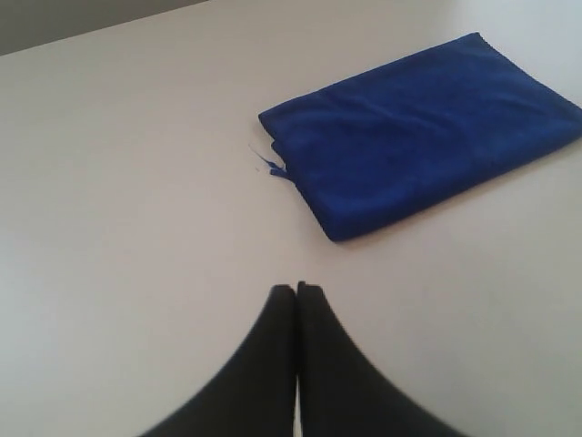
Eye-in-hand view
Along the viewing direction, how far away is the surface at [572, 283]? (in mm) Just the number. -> 358
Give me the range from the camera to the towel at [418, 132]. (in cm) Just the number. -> 45.4
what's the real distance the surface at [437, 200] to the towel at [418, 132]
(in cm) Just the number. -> 8.2
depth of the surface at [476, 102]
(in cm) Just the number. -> 47.6
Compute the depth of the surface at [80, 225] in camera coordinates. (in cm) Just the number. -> 42.3
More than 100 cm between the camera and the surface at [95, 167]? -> No.
